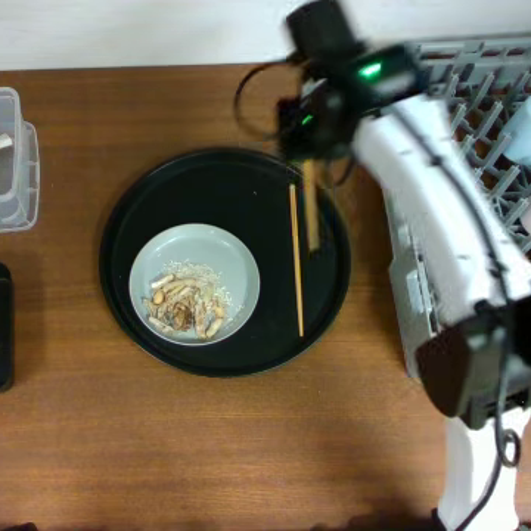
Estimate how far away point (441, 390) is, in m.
0.553
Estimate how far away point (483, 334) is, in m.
0.476
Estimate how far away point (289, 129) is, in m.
0.726
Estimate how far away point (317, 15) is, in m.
0.601
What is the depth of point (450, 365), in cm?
52.0
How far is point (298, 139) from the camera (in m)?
0.727
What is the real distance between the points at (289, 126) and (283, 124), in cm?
0.7
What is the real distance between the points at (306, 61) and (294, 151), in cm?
11.4
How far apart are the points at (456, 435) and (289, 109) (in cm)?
36.9
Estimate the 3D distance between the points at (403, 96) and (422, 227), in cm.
10.6
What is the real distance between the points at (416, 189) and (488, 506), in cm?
31.8
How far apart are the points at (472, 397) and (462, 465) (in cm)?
12.7
